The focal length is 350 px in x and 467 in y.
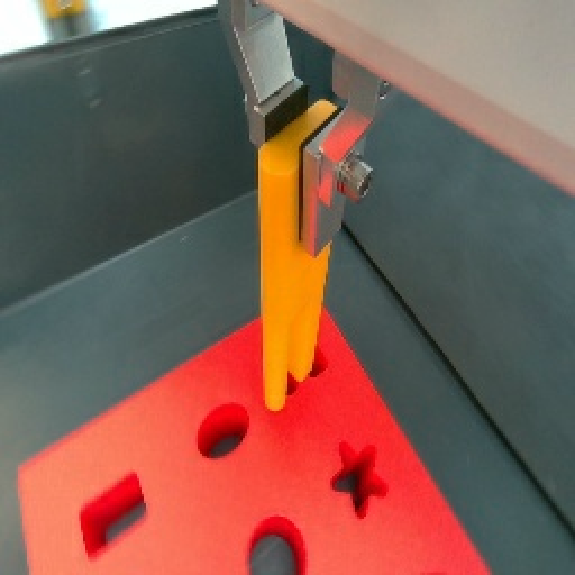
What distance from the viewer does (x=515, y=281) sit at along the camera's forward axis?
0.996 feet

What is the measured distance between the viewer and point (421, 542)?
0.219 m

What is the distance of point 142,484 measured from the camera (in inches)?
8.69

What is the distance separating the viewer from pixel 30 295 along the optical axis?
0.333 m

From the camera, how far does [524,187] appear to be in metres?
0.304

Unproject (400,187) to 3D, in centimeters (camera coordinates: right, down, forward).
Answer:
(12.7, -7.9, 37.1)

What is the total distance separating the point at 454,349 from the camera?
1.081 feet

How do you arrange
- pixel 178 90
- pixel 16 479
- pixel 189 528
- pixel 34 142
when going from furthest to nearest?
1. pixel 178 90
2. pixel 34 142
3. pixel 16 479
4. pixel 189 528

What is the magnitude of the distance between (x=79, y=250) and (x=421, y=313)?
0.341 m

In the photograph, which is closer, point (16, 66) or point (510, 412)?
point (16, 66)

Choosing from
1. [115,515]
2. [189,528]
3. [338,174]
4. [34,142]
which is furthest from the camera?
[34,142]

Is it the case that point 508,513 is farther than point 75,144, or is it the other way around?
point 75,144

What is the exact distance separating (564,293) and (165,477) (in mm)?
324

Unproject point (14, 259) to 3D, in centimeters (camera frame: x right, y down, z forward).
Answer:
(-23.9, -1.9, 31.2)

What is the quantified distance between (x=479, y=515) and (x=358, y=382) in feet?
0.423

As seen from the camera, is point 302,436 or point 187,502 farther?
point 302,436

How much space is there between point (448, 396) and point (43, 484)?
0.321 m

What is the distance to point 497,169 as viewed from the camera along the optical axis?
0.317 meters

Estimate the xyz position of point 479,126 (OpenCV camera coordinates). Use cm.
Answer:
(3.8, -2.3, 6.7)

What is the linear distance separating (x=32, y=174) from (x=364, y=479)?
1.067 ft

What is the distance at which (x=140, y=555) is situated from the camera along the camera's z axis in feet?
0.665

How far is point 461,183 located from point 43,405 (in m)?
0.402

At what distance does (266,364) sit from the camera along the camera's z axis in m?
0.205
